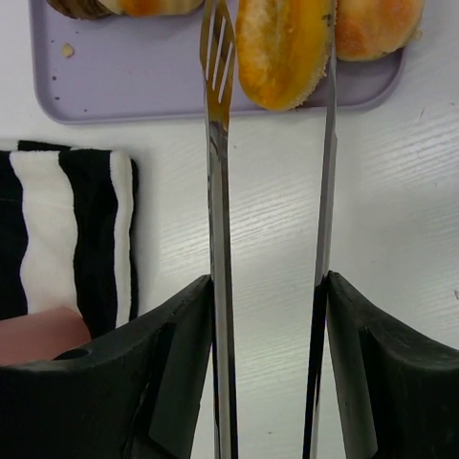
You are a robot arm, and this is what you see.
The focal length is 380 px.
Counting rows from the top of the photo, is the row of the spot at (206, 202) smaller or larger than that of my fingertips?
smaller
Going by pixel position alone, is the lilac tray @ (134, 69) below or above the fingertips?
above
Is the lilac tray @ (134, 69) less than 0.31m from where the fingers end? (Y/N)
Y
